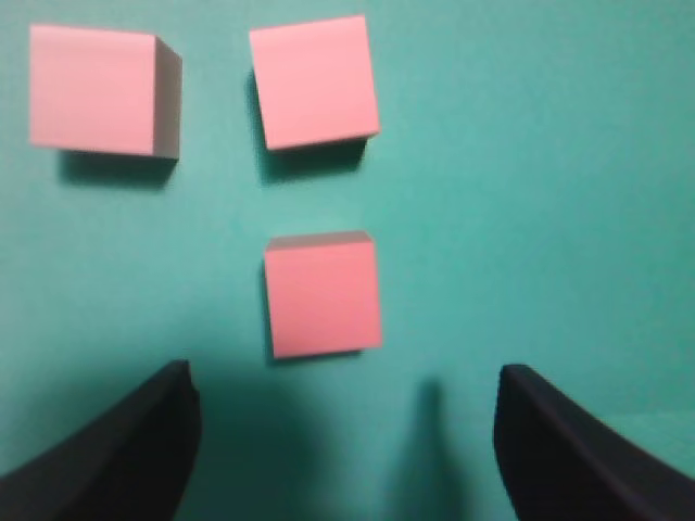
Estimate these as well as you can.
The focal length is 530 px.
Query: So which is further, the surface at x=349, y=368 or the surface at x=148, y=392?
Result: The surface at x=349, y=368.
Query: Find the distance between the surface at x=336, y=274 and the surface at x=102, y=365. Write numbers in words.
Result: Nine centimetres.
Query: 6.4 centimetres: is the surface at x=336, y=274 farther than that from the camera? True or false?
Result: True.
